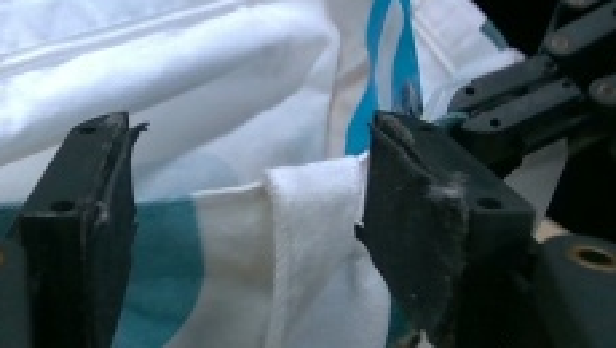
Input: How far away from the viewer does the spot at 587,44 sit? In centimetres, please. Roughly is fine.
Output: 21 centimetres, roughly.
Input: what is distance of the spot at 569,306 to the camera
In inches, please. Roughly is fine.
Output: Roughly 3 inches from the viewpoint.
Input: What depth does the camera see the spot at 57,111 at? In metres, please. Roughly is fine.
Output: Somewhere near 0.22 metres.
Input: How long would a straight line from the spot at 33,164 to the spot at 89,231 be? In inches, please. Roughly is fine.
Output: I'd say 7 inches.
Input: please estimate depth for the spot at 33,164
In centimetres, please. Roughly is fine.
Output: Looks like 22 centimetres.
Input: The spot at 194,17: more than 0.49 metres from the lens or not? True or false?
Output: False
